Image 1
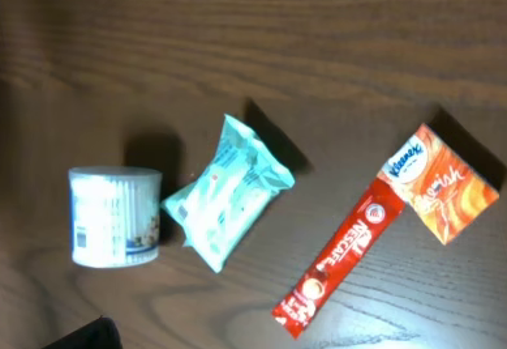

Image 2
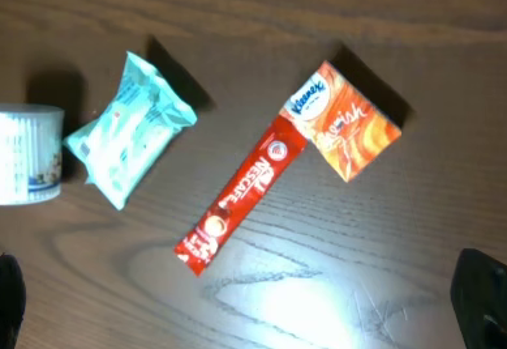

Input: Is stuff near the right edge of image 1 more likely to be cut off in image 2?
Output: No
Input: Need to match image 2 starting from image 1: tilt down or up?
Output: Down
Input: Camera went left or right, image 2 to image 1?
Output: Left
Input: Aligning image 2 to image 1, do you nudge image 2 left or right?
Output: Right
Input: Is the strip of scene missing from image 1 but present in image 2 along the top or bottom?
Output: Bottom
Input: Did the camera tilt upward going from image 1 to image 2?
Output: No
